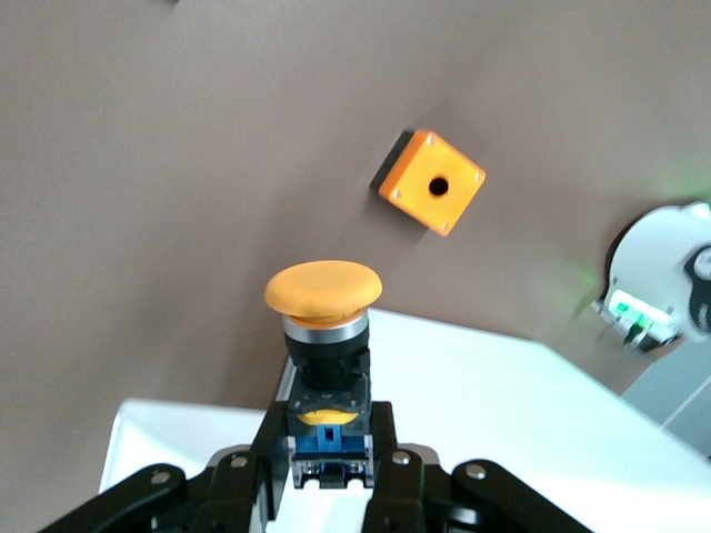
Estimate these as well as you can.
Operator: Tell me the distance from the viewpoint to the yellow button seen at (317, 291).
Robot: 141 millimeters
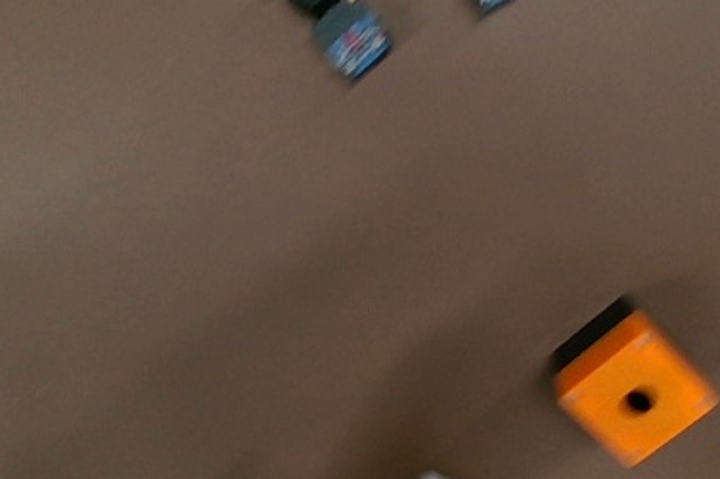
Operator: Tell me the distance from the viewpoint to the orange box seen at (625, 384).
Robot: 495 millimeters
